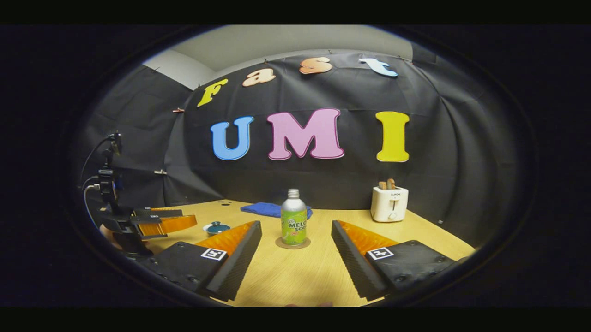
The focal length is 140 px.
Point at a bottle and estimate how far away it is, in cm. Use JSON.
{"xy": [294, 210], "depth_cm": 33.3}
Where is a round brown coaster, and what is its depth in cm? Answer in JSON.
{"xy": [304, 245], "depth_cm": 35.8}
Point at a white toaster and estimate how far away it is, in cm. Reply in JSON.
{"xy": [388, 198], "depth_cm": 43.0}
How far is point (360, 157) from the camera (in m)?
0.59
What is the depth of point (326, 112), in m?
0.58
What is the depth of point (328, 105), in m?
0.57
